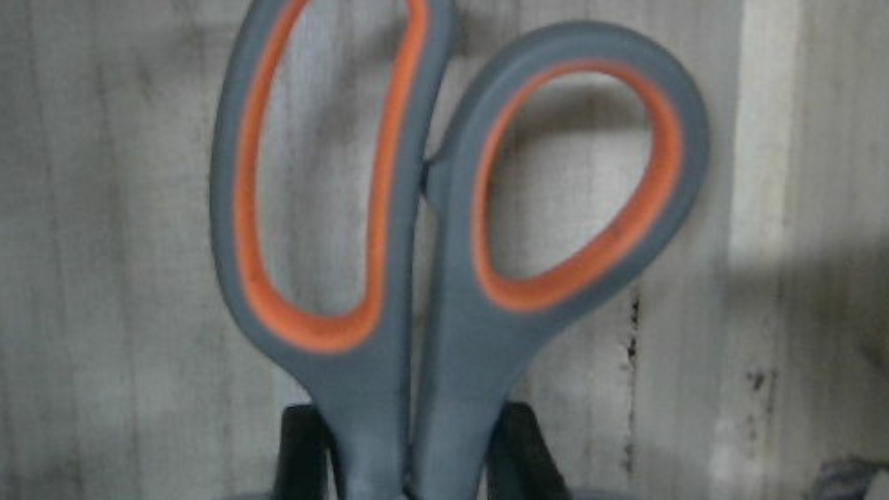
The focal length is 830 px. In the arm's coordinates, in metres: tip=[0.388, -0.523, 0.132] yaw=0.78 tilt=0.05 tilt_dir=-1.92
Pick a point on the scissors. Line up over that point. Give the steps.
Scissors: pixel (405, 482)
Going straight down, the gripper lands at: (405, 456)
Error right in the image ~ 0.000 m
Error up in the image ~ 0.006 m, after correcting for the viewing angle (in raw pixels, the point is below the landing spot)
Image right, in the arm's axes = (cos(yaw), sin(yaw)) = (cos(0.78), sin(0.78)) = (0.711, 0.703)
Image up, in the arm's axes = (-sin(yaw), cos(yaw)) = (-0.703, 0.711)
Move = error right * image right + error up * image up = 0.000 * (0.711, 0.703) + 0.006 * (-0.703, 0.711) = (-0.004, 0.004) m
Target = tip + move = (0.388, -0.523) + (-0.004, 0.004) = (0.384, -0.519) m
Length of the move = sqrt((-0.004)**2 + 0.004**2) = 0.006 m
Already lined up (within 0.02 m)? 0.006 < 0.02, so yes
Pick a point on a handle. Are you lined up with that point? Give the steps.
Handle: pixel (346, 357)
Going straight down, the gripper lands at: (405, 456)
Error right in the image ~ -0.010 m
Error up in the image ~ 0.028 m
Image right, in the arm's axes = (cos(yaw), sin(yaw)) = (cos(0.78), sin(0.78)) = (0.711, 0.703)
Image up, in the arm's axes = (-sin(yaw), cos(yaw)) = (-0.703, 0.711)
Move = error right * image right + error up * image up = -0.010 * (0.711, 0.703) + 0.028 * (-0.703, 0.711) = (-0.027, 0.013) m
Target = tip + move = (0.388, -0.523) + (-0.027, 0.013) = (0.361, -0.510) m
Length of the move = sqrt((-0.027)**2 + 0.013**2) = 0.030 m
Lined up (within 0.02 m)? 0.030 >= 0.02, so no
